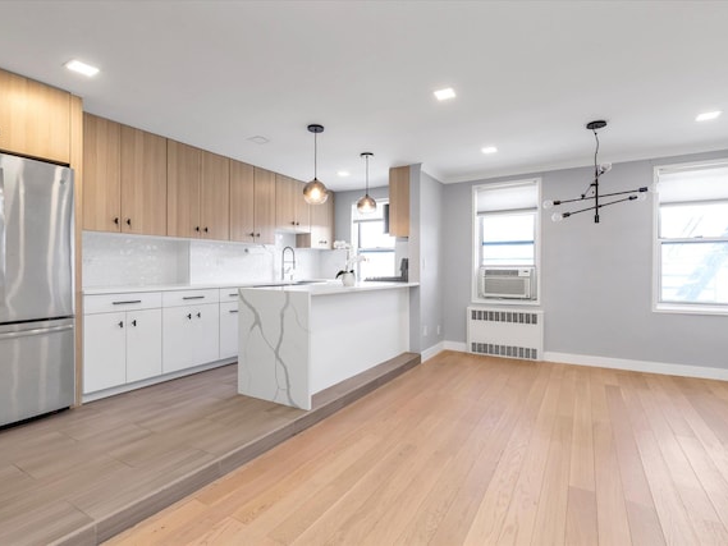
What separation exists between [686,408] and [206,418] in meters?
4.23

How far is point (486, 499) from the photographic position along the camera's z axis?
2010mm

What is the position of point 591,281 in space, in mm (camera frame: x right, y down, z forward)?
(3026, 119, 4681)

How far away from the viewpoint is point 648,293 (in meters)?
4.36

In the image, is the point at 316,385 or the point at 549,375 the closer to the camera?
the point at 316,385

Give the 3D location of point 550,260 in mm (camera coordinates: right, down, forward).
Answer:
(2607, -178, 4935)

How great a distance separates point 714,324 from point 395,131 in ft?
14.0

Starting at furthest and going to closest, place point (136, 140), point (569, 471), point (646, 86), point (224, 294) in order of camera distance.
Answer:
1. point (224, 294)
2. point (136, 140)
3. point (646, 86)
4. point (569, 471)

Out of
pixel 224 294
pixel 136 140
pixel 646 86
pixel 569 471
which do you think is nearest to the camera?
pixel 569 471

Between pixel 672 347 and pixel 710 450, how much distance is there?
7.30 feet

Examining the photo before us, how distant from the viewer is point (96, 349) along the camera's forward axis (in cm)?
327

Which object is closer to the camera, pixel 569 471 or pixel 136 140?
pixel 569 471

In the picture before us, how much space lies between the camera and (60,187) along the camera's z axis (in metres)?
3.01

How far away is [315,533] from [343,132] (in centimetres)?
343

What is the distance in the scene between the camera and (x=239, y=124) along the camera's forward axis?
3667 mm

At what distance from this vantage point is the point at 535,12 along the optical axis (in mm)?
1993

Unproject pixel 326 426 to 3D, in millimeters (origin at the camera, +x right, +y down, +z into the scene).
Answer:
(-298, 1254, 2958)

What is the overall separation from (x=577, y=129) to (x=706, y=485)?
10.5 ft

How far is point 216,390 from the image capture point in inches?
140

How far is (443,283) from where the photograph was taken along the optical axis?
572cm

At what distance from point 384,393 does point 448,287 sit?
2.47 meters

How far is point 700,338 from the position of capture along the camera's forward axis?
4113 millimetres

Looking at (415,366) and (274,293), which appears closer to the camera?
(274,293)
